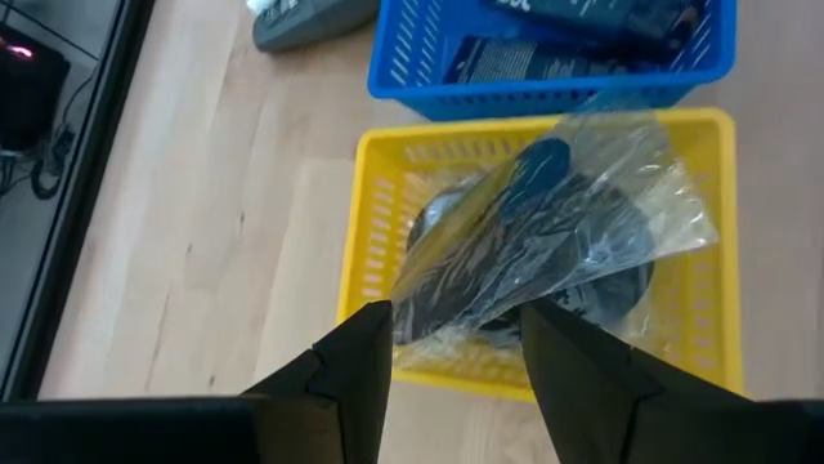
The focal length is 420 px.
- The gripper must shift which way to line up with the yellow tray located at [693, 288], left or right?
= right
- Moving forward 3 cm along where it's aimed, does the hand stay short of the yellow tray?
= yes
